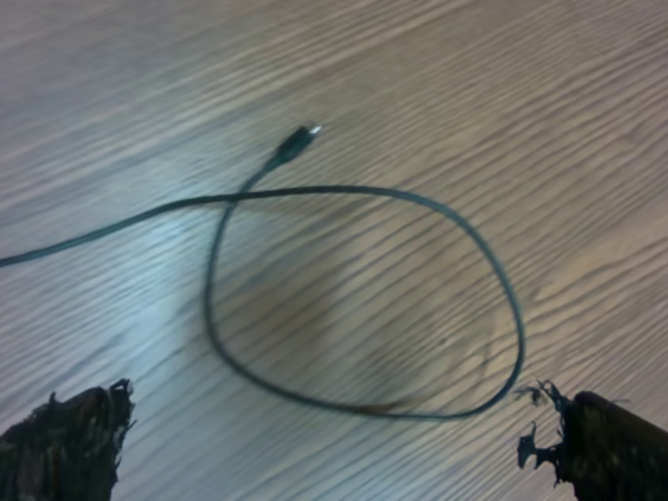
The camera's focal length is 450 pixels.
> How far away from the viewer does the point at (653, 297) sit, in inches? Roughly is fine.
The point at (653, 297) sits about 13 in away.
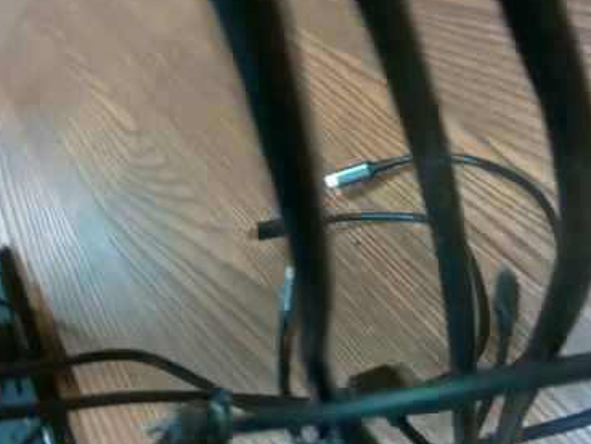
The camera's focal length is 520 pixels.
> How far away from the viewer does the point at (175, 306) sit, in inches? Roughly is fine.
The point at (175, 306) sits about 16 in away.
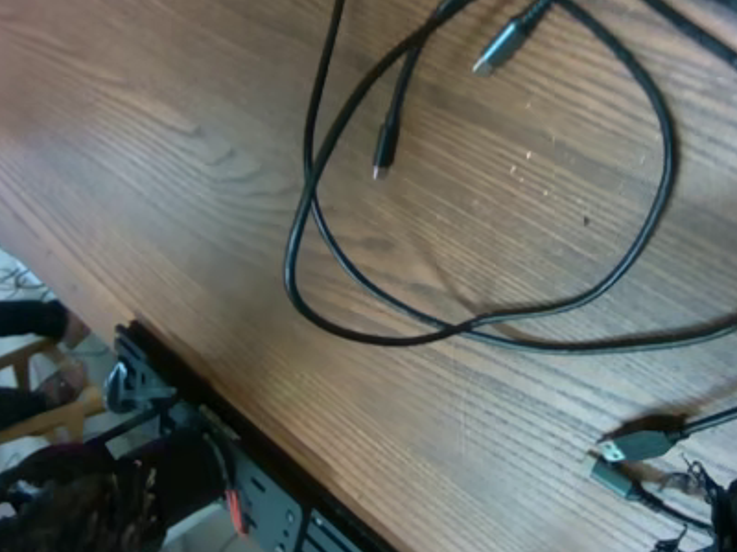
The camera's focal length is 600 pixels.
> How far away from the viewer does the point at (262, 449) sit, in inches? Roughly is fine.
The point at (262, 449) sits about 18 in away.
